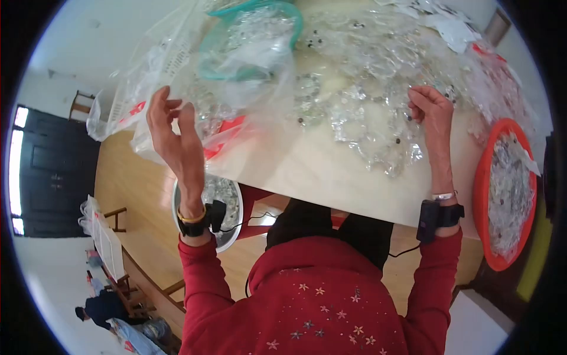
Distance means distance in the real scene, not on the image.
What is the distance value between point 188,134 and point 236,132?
106 mm

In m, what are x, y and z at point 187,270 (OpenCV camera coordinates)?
(-0.179, 0.178, 0.274)

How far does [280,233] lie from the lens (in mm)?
540

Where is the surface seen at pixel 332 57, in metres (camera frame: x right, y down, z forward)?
(0.101, -0.242, 0.302)

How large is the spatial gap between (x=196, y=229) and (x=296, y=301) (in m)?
0.205

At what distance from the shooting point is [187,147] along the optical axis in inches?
7.85

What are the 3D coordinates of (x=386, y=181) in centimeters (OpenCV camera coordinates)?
(18.2, 1.0, 28.0)

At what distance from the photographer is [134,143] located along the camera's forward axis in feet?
0.793

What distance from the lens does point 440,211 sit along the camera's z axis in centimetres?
19.7

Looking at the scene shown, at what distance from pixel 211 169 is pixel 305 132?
0.214 metres

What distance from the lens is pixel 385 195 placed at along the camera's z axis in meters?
0.282

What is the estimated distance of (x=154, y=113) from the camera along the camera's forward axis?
0.168 m

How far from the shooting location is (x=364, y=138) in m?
0.283

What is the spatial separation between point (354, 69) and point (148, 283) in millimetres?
1646

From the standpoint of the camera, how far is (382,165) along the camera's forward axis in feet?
0.923

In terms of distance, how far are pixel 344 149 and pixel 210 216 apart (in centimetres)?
26.6

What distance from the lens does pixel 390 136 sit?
271 mm
